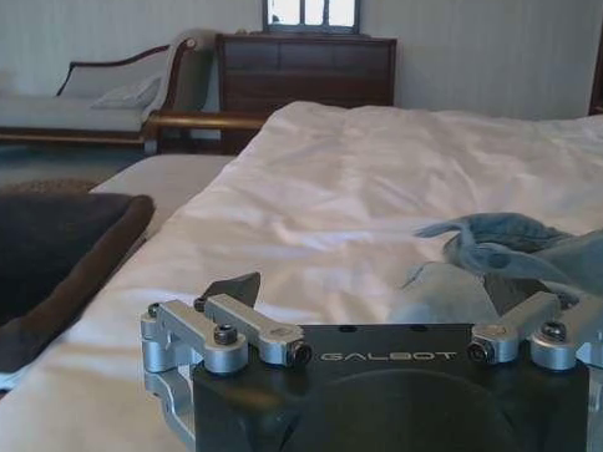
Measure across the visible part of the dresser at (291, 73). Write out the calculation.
Physical span ≈ 113.6 cm
Edge pixels: (219, 73), (394, 73)
Apparent span = 394 - 219 = 175 px
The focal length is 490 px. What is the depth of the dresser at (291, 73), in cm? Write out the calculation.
Distance from the camera = focal length × physical span / apparent span = 490 × 113.6 / 175 = 318.1 cm
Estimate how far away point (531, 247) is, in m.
0.529
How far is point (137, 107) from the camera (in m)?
3.045
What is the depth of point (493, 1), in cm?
357.6
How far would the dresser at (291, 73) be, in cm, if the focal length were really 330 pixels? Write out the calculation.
Distance from the camera = focal length × physical span / apparent span = 330 × 113.6 / 175 = 214.2 cm
